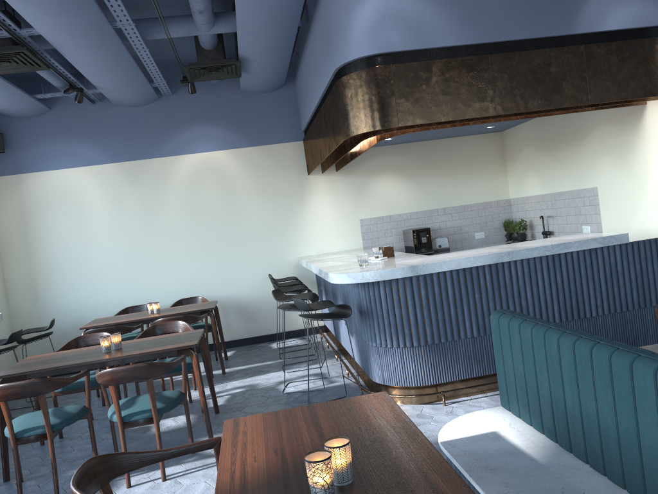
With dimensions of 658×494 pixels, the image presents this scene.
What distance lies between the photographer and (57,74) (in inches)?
242

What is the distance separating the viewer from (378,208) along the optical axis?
26.4 feet

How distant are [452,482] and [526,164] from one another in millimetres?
6789

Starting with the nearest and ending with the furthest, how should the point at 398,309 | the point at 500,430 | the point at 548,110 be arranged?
the point at 500,430 < the point at 398,309 < the point at 548,110

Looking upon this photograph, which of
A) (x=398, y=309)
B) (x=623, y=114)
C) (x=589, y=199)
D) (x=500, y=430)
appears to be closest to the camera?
(x=500, y=430)

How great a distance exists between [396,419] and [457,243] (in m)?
6.34

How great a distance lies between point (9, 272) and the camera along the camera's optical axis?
739cm

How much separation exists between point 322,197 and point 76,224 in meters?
3.28

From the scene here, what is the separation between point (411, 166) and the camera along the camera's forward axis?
8103mm

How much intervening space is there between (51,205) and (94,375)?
3.42 m

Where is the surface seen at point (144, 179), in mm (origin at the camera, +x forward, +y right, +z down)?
(7601, -2456, -904)

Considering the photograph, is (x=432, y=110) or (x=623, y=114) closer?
(x=432, y=110)

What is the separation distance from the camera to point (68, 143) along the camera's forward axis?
7.45 m

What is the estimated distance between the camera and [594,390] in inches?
81.8

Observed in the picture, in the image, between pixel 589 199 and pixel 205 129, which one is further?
pixel 205 129

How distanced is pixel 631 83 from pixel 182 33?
420cm

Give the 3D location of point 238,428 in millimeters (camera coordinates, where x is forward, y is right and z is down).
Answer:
(2256, -357, 719)

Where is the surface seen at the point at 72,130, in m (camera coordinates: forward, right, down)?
(7.45, -3.35, -1.52)

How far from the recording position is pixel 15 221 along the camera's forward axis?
739cm

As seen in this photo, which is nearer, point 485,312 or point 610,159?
point 485,312

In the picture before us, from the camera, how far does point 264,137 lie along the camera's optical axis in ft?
25.6

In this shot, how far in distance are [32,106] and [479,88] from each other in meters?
5.40

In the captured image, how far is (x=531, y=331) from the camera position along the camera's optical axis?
2.51 m
